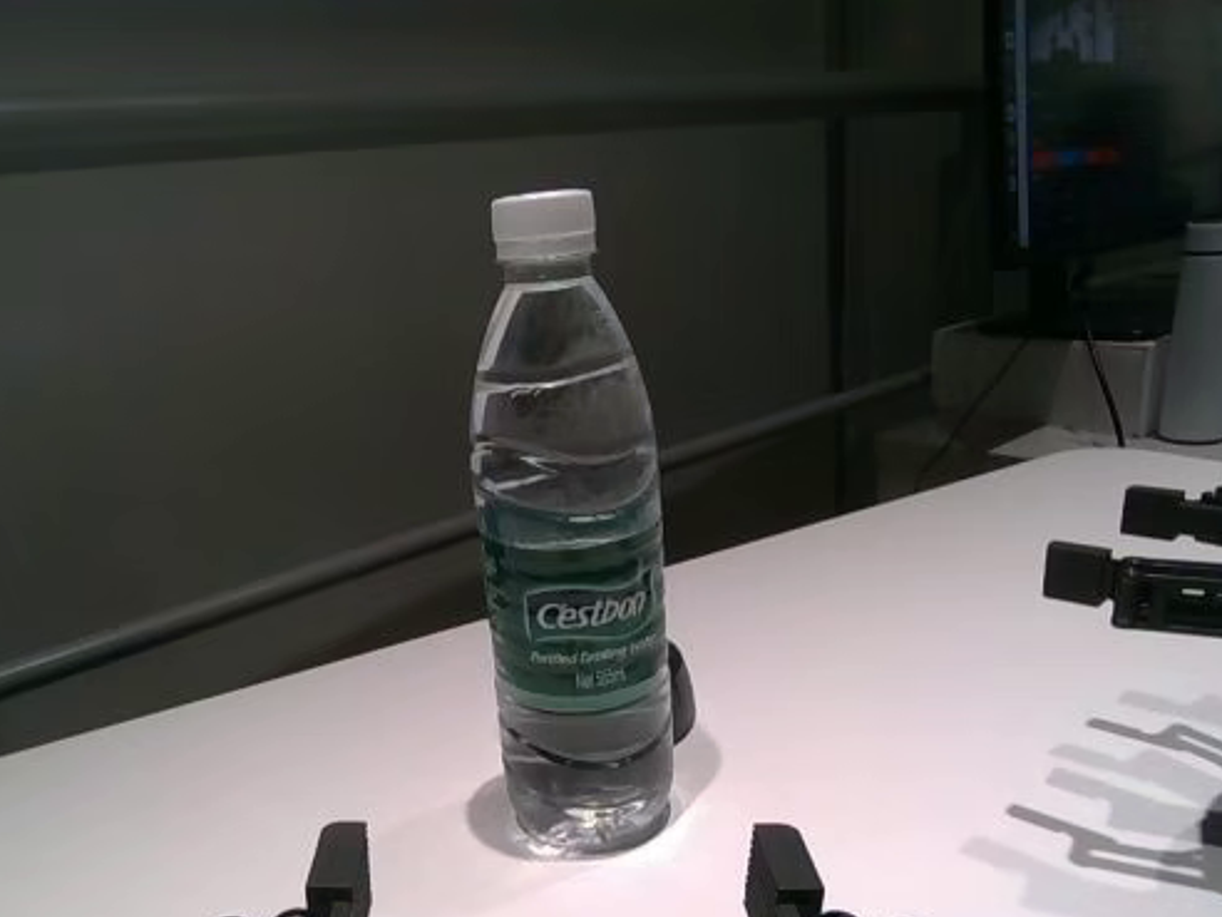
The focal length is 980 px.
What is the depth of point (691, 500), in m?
1.297
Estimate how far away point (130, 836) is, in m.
0.413
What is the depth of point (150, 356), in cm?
88.4
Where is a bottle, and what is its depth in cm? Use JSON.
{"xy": [562, 426], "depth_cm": 30.7}
